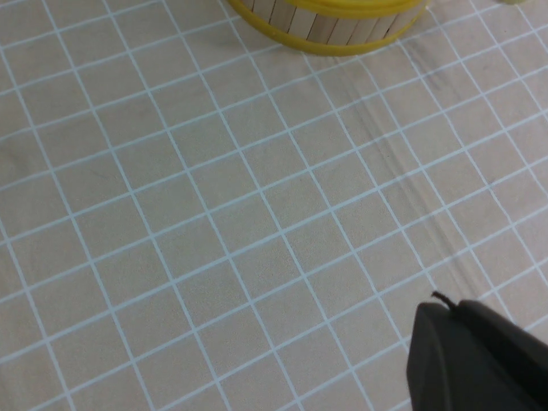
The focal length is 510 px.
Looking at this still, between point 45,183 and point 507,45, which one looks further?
point 507,45

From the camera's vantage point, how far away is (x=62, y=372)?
1.163ft

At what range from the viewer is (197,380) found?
1.225 feet

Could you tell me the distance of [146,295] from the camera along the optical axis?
385 millimetres

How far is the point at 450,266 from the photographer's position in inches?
17.76

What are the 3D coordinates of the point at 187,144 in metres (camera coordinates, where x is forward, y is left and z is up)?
(0.432, 0.073, 0.051)

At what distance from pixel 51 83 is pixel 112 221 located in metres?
0.13

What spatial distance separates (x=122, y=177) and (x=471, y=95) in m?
0.34

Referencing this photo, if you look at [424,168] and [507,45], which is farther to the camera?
[507,45]

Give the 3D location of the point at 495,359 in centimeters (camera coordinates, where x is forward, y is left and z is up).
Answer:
(9.5, -4.0, -2.8)

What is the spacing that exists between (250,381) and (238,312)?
5.1cm

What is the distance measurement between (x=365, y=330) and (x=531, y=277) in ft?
0.54

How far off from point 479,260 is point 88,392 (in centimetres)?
33.5

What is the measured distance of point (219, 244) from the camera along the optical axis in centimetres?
41.0

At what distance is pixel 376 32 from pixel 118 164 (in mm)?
256

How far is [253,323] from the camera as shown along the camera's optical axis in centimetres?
39.6

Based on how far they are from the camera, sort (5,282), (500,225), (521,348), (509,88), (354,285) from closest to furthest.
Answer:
(521,348) < (5,282) < (354,285) < (500,225) < (509,88)

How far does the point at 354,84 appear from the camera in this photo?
1.604 feet

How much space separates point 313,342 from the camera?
0.40 m

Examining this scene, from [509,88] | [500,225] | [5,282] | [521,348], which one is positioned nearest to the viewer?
[521,348]

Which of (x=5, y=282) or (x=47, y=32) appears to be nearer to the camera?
(x=5, y=282)

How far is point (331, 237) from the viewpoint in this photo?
435mm

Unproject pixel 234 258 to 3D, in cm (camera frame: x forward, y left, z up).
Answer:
(40.9, 3.2, -4.3)
